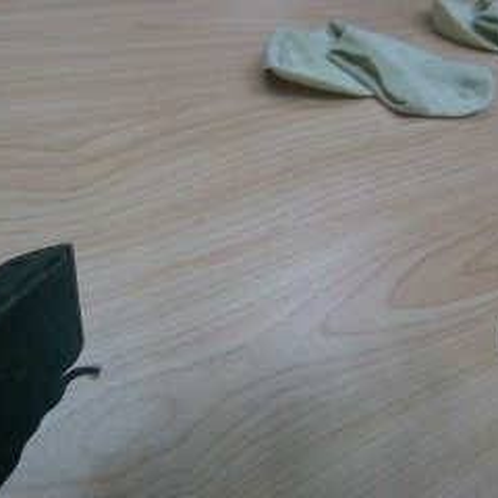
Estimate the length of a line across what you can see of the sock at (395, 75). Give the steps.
Actual size ≈ 9.7 cm
Edges: (327, 53), (485, 104)
Apparent size = √((485 − 327)² + (104 − 53)²) = 166 px
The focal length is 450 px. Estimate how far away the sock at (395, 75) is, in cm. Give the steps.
Distance from the camera = focal length × actual size ÷ apparent size = 450 × 9.7 ÷ 166 = 26.3 cm
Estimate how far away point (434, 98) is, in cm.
25.7
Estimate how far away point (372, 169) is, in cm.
21.1
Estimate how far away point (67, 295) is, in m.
0.086
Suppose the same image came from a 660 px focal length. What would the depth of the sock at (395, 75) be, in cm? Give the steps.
Distance from the camera = focal length × actual size ÷ apparent size = 660 × 9.7 ÷ 166 = 38.6 cm
